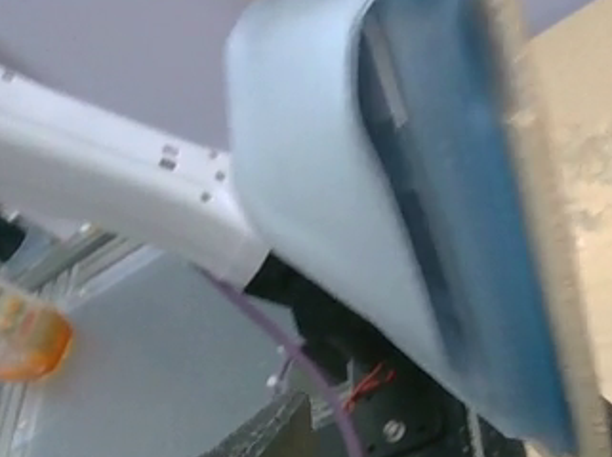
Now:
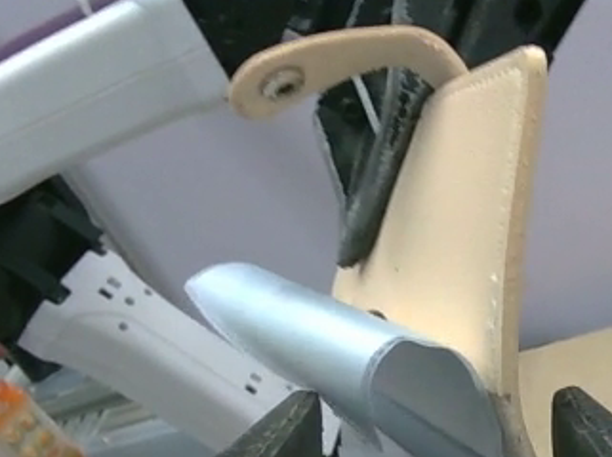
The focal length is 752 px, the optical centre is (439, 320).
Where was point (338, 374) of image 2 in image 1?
moved
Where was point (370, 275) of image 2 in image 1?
moved
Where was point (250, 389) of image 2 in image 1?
[167, 164]
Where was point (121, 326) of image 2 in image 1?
out of view
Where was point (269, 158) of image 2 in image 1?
out of view
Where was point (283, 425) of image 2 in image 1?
on the gripper
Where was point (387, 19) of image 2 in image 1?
out of view
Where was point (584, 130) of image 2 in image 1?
out of view
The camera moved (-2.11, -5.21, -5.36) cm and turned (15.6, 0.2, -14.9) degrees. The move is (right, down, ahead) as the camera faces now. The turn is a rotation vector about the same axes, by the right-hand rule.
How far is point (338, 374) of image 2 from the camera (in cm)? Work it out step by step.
Match in image 1: it moved, so can't triangulate
Depth ≈ 13.2 cm
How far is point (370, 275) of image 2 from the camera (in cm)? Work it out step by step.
Match in image 1: it moved, so can't triangulate
Depth ≈ 18.2 cm
